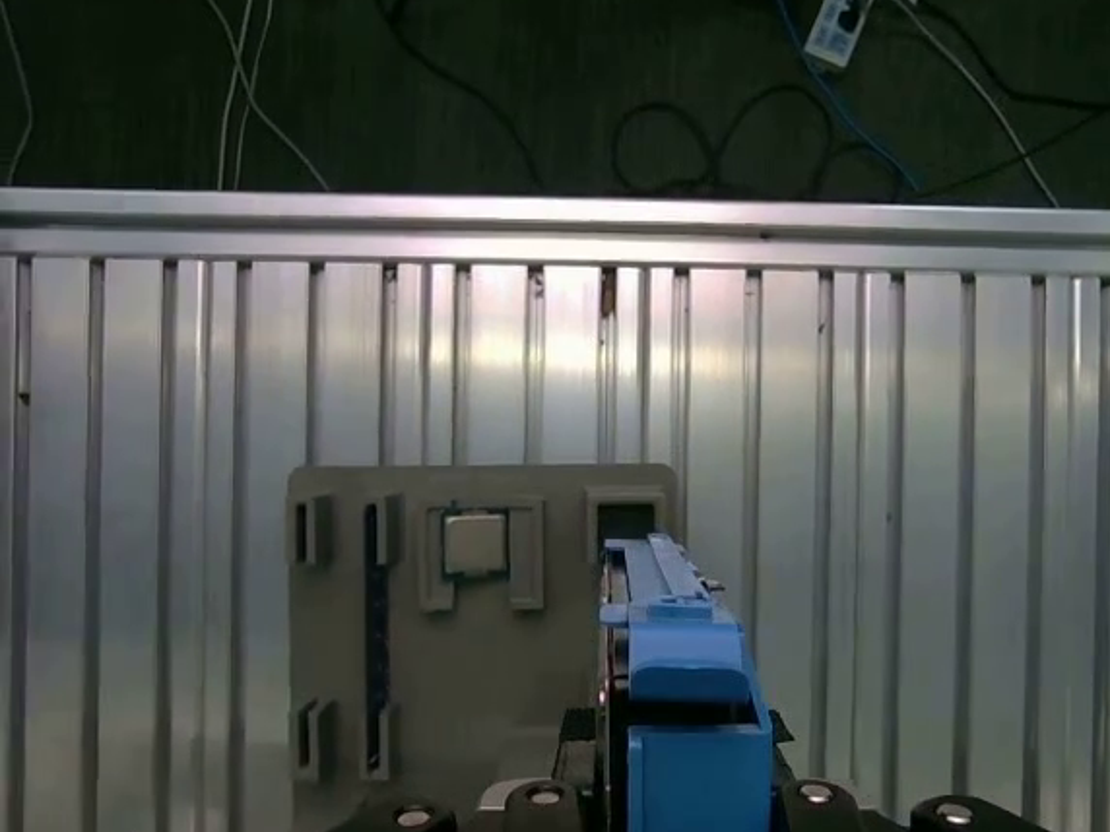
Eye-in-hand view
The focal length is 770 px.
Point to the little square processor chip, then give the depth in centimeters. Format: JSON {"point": [478, 545], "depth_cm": 40.5}
